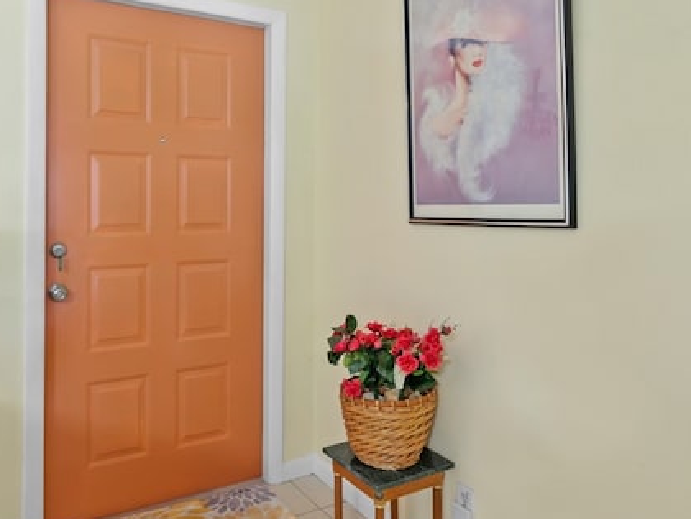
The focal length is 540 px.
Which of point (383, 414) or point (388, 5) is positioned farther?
point (388, 5)

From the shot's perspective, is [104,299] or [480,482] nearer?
[480,482]

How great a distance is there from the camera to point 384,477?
1601mm

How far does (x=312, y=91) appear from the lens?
7.82ft

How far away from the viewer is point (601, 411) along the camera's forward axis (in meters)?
1.36

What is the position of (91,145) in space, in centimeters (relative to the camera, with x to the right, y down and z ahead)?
(-95, -43, 193)

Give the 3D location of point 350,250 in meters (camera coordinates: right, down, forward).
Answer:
(0.02, -0.04, 2.23)

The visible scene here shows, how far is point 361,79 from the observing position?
2115 millimetres

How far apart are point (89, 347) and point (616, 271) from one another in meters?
1.76

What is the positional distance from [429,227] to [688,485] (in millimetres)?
941

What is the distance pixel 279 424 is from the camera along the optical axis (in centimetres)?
239

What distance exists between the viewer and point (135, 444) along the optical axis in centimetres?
212

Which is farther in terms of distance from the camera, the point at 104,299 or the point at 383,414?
the point at 104,299

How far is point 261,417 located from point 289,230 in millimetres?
838

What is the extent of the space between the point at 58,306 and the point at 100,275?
0.18 metres

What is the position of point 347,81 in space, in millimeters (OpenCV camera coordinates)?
(3, -736, 2199)

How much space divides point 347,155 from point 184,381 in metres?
1.15

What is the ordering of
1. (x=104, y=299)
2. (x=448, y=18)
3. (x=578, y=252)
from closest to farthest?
(x=578, y=252), (x=448, y=18), (x=104, y=299)

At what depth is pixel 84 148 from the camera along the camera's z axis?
1.91 m

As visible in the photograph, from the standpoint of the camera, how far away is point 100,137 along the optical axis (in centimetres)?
194

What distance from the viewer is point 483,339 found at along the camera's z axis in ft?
5.42

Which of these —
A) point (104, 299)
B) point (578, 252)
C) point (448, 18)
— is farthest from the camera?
point (104, 299)

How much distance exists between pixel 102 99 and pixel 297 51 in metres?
0.86
